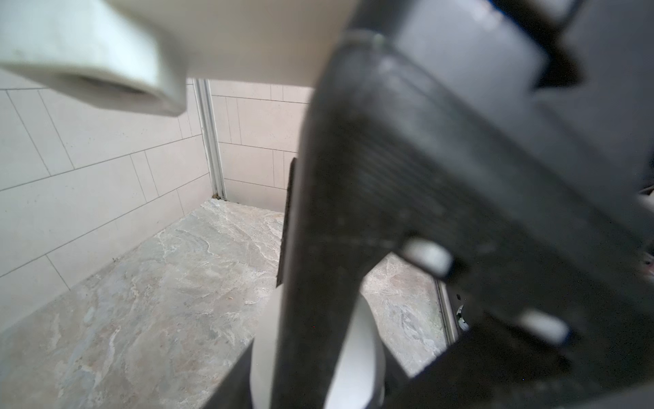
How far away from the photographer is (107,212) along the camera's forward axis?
52.4cm

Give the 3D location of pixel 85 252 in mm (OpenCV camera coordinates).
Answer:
(-504, 77, 494)

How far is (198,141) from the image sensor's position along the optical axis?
74.2 cm

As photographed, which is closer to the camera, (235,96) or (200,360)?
(200,360)

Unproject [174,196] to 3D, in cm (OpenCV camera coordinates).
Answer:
(-43.2, -4.8, 69.0)

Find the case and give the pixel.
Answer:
[357,353]

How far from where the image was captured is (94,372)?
32.8cm

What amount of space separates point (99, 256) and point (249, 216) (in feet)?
1.173

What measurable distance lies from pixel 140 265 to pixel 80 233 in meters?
0.124

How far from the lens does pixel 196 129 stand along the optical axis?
72.5 cm

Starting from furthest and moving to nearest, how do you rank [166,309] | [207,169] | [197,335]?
[207,169] → [166,309] → [197,335]

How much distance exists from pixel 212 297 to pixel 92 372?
0.601ft

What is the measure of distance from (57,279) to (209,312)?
1.063ft

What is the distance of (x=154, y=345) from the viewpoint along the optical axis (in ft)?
1.200

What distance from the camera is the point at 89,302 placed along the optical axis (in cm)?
43.2

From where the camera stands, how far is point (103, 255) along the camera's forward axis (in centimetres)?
53.0

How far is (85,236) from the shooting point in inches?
19.27

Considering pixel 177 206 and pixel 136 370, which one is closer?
pixel 136 370
